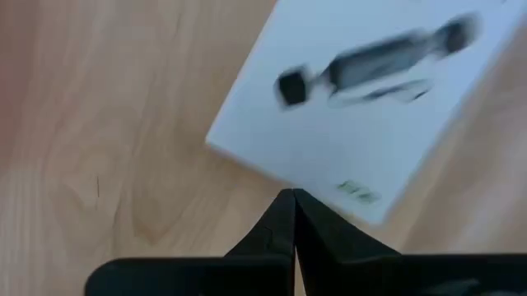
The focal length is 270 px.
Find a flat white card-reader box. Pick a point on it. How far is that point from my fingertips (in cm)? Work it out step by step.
Where the fingertips would meet: pixel (290, 197), depth ≈ 11.0 cm
Flat white card-reader box: pixel (361, 107), depth ≈ 10.3 cm
Forward = object depth − fingertip depth = 10.3 − 11.0 = -0.7 cm
Right of the fingertips ≈ 2.7 cm
Down from the fingertips ≈ -3.6 cm
Straight-line distance = √(forward² + right² + down²) = √((-0.7)² + 2.7² + (-3.6)²) = 4.6 cm
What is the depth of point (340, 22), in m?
0.095
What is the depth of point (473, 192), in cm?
13.5
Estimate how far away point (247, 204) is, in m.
0.127
